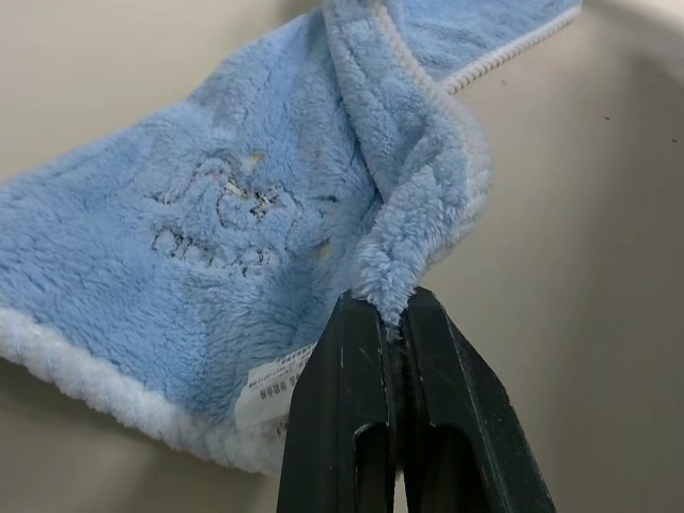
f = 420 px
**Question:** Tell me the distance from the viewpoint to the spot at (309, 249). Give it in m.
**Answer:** 0.130 meters.

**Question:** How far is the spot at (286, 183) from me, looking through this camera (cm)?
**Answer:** 14.4 centimeters.

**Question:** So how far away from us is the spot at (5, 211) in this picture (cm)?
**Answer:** 11.4 centimeters.

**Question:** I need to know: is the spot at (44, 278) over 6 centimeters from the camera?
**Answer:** Yes.

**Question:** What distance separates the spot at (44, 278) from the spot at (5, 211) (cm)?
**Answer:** 2.5 centimeters.

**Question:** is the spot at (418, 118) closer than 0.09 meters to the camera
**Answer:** No.

